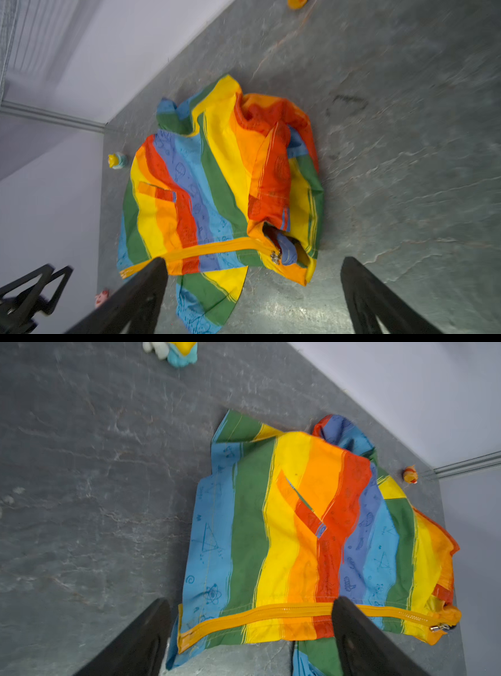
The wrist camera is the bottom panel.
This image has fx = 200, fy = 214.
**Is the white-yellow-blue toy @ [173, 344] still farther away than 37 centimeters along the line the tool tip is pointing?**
No.

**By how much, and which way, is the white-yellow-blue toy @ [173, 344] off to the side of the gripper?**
Close to 8.2 centimeters left.

